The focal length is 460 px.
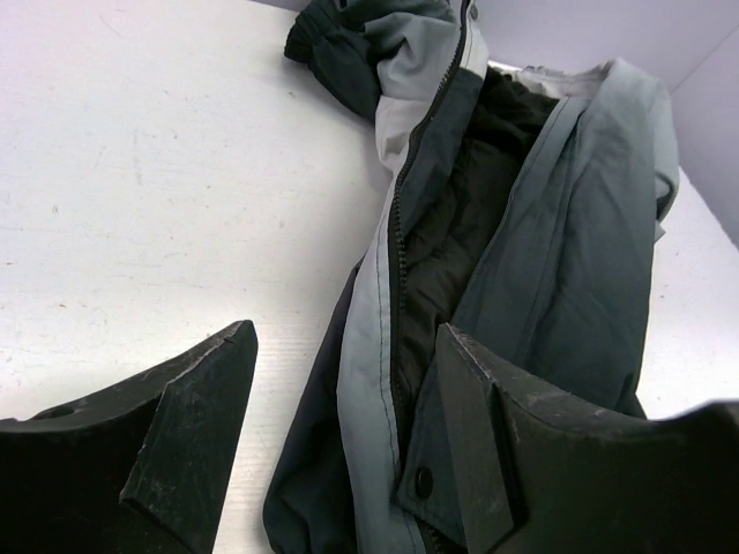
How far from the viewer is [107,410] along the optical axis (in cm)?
7.7

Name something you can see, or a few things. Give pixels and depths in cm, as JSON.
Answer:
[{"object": "zipper", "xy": [397, 237], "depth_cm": 24.6}]

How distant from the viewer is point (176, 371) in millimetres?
101

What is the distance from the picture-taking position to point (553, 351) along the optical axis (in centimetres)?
28.3

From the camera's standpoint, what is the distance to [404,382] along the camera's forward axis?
0.796 ft

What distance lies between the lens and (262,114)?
1.484 feet

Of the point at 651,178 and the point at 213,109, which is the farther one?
the point at 213,109

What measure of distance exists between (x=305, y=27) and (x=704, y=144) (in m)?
0.649

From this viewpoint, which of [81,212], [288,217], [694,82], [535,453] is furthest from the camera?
[694,82]

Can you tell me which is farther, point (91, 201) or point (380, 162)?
point (380, 162)

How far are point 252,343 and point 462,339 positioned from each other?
0.229 ft

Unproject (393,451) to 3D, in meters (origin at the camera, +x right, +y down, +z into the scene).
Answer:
(0.016, 0.085, 0.224)

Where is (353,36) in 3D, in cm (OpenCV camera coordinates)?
(-0.7, -24.4, 44.8)

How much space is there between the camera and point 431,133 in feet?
1.021

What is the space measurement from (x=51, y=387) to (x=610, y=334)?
0.343 m

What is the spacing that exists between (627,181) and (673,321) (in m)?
0.244

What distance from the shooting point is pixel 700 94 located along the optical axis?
716 mm

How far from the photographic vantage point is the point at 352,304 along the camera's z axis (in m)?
0.245
